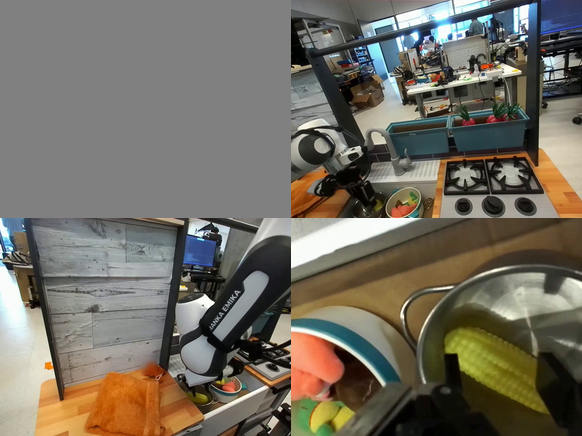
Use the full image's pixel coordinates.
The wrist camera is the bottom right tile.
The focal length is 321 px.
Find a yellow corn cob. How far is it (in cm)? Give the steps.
Pixel: (493, 363)
Endpoints: (490, 388), (513, 344)
Size in pixels = √((513 − 490)² + (388 − 344)²) = 50 px
True size ≈ 3.1 cm
Distance = focal length × true size ÷ size in pixels = 321 × 3.1 ÷ 50 = 19.9 cm
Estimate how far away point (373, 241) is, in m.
0.162
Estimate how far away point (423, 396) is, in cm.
11.9
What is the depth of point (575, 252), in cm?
18.3
